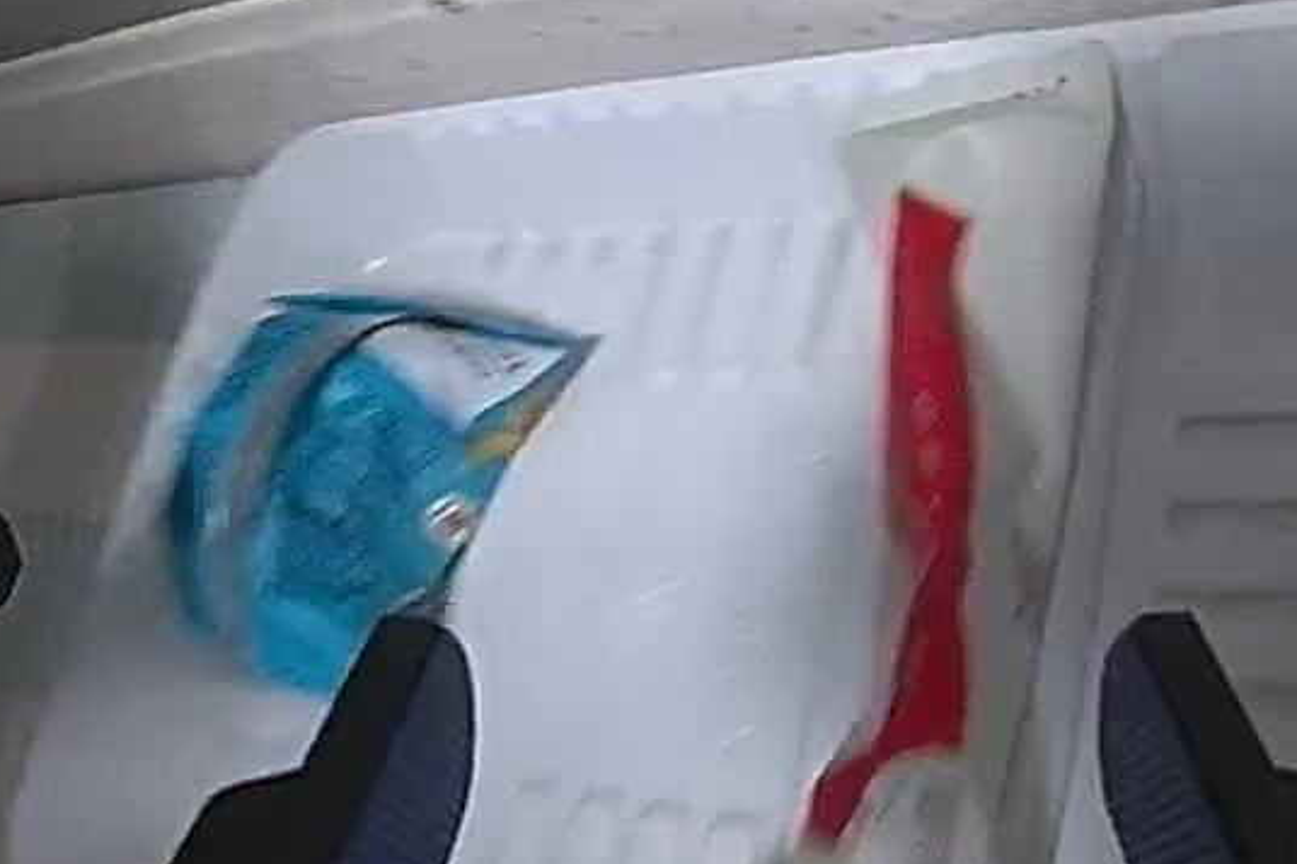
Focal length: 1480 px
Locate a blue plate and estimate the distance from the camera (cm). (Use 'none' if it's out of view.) none
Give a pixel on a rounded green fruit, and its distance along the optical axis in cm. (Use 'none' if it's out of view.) none
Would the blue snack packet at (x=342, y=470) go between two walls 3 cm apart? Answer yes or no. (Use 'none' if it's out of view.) No
